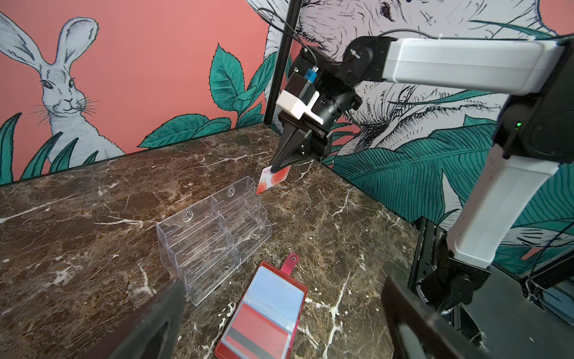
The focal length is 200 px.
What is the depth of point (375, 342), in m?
0.360
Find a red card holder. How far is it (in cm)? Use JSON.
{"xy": [302, 290], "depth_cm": 38.9}
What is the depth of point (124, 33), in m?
0.441
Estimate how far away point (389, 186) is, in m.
0.734
